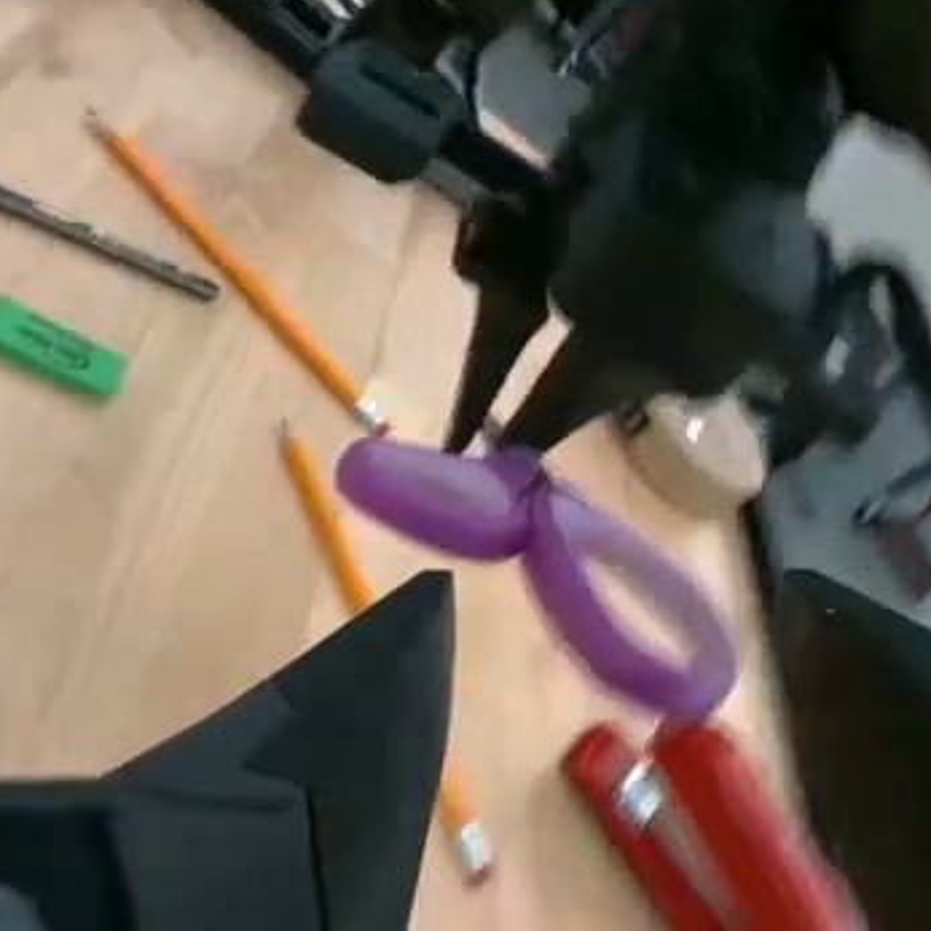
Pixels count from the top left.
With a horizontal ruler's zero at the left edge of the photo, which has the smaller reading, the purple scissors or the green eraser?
the green eraser

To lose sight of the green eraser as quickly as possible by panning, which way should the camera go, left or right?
right

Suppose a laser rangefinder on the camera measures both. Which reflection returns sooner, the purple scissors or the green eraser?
the purple scissors

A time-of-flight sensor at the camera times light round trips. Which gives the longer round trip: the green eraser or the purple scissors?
the green eraser

